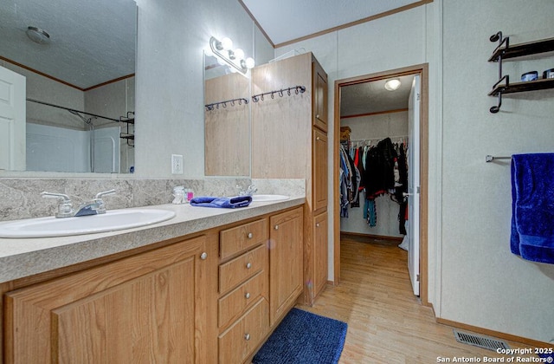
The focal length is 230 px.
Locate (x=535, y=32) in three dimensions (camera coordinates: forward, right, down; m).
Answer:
(1.39, 1.58, -0.91)

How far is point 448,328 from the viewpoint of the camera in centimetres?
158

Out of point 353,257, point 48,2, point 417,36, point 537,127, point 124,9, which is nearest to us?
point 48,2

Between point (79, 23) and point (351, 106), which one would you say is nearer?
point (79, 23)

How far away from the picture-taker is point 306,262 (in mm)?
1829

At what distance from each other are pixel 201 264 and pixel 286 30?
2.34 m

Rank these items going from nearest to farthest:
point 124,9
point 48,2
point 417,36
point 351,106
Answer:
1. point 48,2
2. point 124,9
3. point 417,36
4. point 351,106

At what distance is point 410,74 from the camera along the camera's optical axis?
6.32ft

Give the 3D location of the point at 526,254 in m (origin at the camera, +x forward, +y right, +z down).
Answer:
(1.30, 1.44, 0.42)

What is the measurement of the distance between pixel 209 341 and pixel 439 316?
1642mm

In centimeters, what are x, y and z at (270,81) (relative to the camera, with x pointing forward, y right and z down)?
(197, -6, -88)

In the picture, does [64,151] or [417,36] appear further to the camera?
[417,36]

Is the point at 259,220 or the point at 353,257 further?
the point at 353,257

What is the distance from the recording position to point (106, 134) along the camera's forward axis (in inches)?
43.1

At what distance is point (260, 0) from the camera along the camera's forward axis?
1.93m

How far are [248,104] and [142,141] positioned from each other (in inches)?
43.1

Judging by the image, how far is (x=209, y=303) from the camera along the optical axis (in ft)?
2.97

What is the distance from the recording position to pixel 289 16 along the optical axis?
2068mm

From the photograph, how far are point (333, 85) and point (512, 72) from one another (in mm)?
1240

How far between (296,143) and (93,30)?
134cm

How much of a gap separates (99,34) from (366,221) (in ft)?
13.2

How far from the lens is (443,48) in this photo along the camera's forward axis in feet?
5.25

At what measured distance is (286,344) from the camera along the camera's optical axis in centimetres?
142
